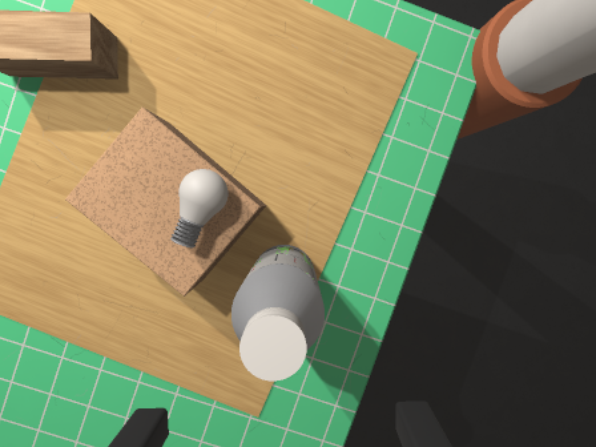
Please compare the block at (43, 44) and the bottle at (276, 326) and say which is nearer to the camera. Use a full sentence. Between the block at (43, 44) and the bottle at (276, 326), the one closer to the camera is the bottle.
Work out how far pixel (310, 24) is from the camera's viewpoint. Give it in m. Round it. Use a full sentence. The distance between the lens and pixel (310, 24) is 0.32 meters.
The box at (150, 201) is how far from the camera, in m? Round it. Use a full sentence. Measured from the camera, the box at (150, 201) is 0.27 meters away.
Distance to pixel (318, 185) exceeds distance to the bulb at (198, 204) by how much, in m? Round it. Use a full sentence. From the viewpoint, pixel (318, 185) is farther than the bulb at (198, 204) by approximately 0.09 meters.
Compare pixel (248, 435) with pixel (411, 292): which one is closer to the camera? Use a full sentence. Of pixel (248, 435) and pixel (411, 292), the shallower in depth is pixel (248, 435).
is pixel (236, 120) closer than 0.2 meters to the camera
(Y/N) N
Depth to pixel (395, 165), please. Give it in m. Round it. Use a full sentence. Pixel (395, 165) sits 0.33 meters from the camera.
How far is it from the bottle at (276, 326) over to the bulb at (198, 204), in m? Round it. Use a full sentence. A straight line from the bottle at (276, 326) to the bulb at (198, 204) would be 0.10 meters long.
